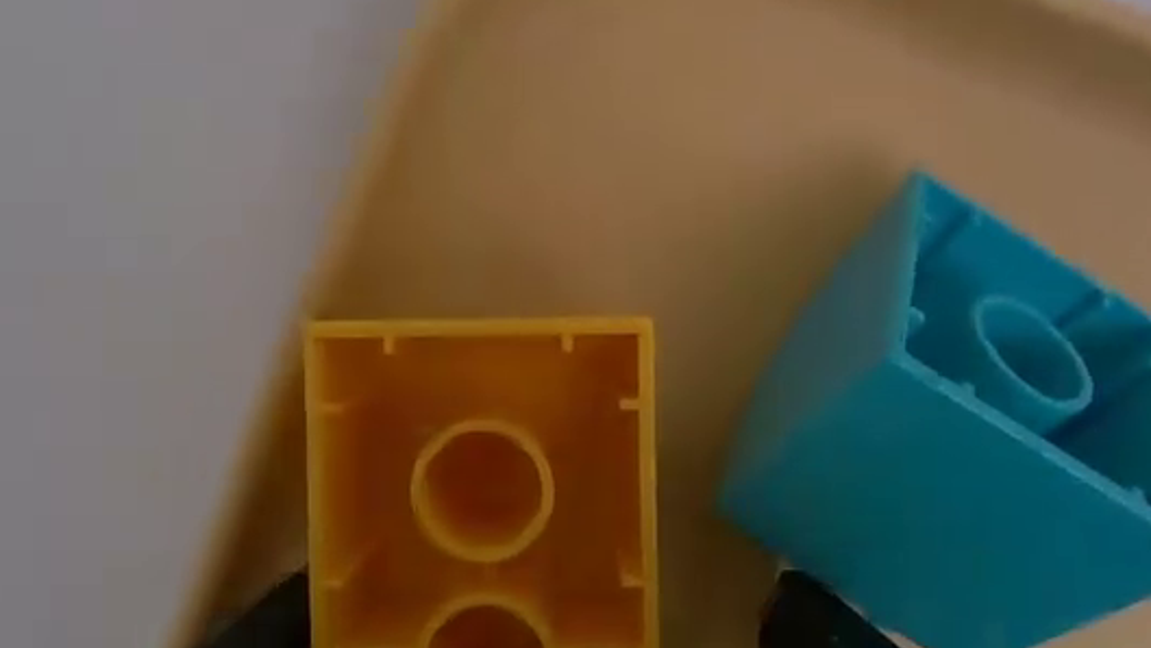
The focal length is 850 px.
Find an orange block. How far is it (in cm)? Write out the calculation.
Location: (484, 449)
Endpoints: (312, 577), (656, 572)
Size in the image = √((656 − 312)² + (577 − 572)²) = 344 px
Real size ≈ 3.0 cm
Depth = focal length × real size / size in the image = 850 × 3.0 / 344 = 7.4 cm
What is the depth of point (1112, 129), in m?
0.096
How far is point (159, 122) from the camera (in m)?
0.102
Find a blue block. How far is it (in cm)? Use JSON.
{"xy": [967, 449], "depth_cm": 7.2}
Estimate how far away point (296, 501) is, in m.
0.099
